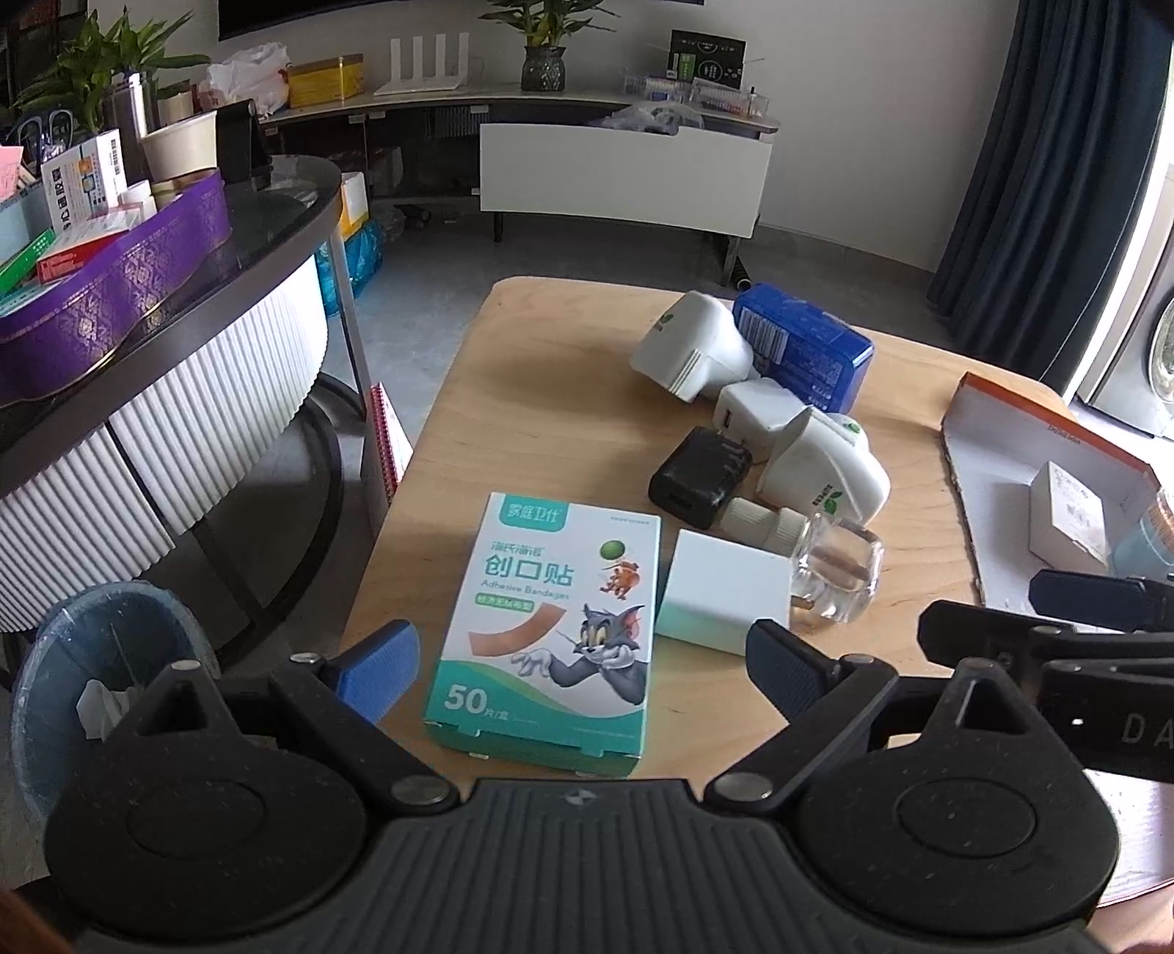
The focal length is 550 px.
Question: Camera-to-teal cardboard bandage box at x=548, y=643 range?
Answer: 6.9 inches

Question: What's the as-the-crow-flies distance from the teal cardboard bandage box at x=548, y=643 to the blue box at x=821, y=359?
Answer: 8.7 inches

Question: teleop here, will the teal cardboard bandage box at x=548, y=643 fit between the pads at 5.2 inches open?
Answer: yes

